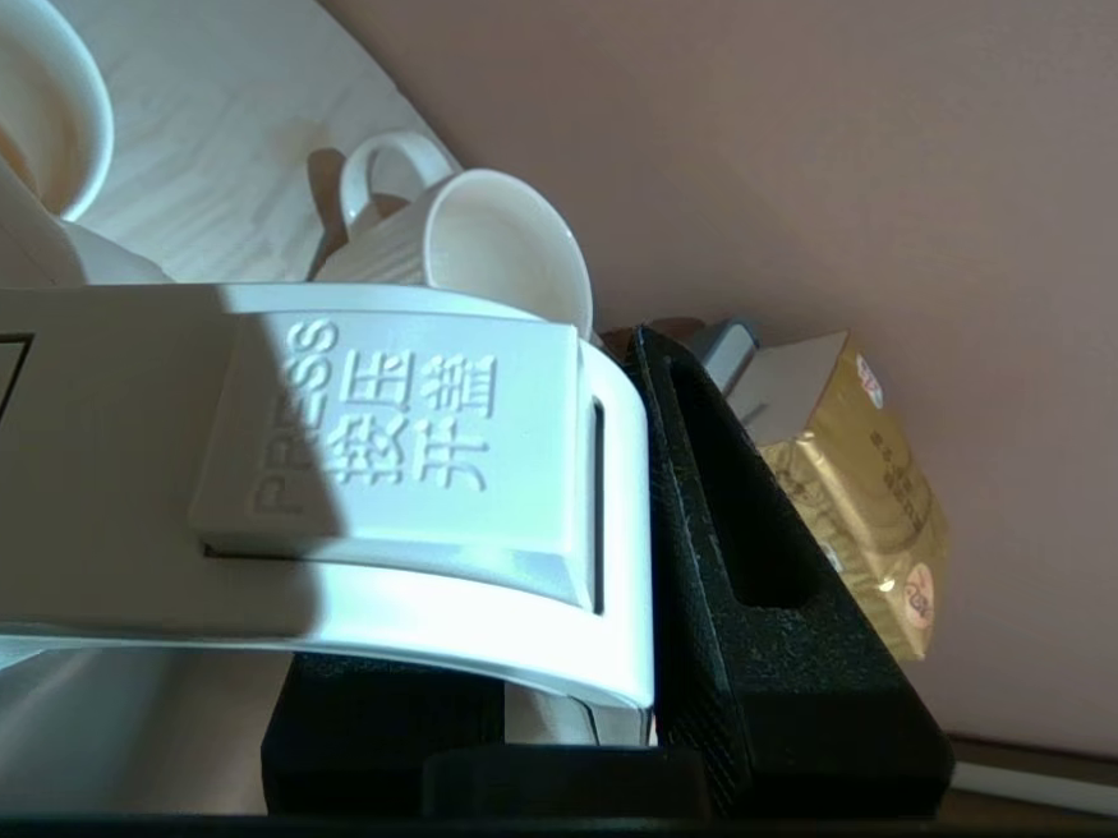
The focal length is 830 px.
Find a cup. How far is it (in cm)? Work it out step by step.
Position in the image: (474, 242)
Opposite edges: (339, 201), (581, 251)
Apparent size = sqrt((581 - 339)^2 + (251 - 201)^2) = 247 px
Physical size: about 11.1 cm
Depth = focal length * physical size / apparent size = 830 * 11.1 / 247 = 37.3 cm
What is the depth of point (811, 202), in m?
0.391
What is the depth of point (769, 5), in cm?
33.2
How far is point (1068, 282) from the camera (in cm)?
36.3
